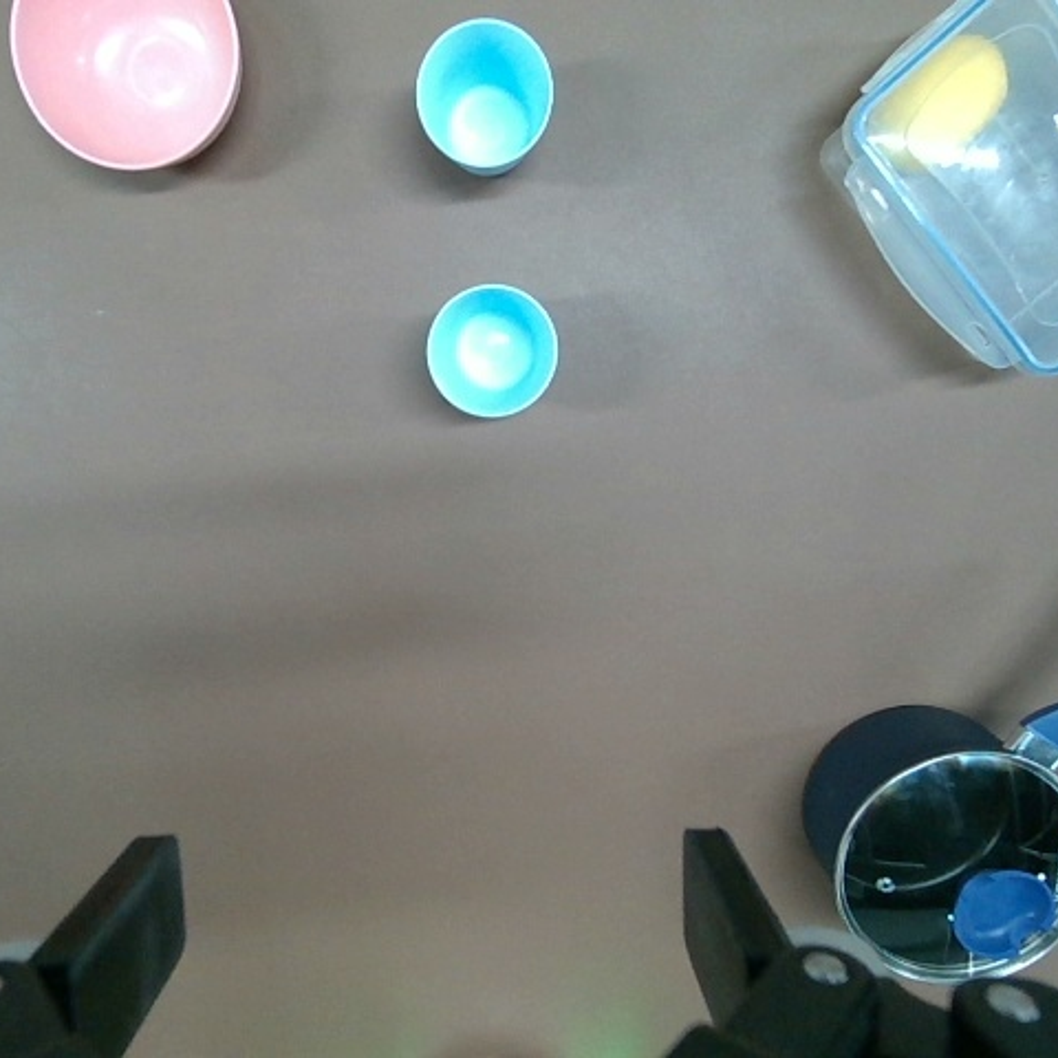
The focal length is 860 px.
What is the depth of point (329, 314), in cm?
58.3
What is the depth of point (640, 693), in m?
0.631
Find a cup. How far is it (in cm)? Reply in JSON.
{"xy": [483, 89], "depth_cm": 54.7}
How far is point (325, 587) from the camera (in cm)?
62.2
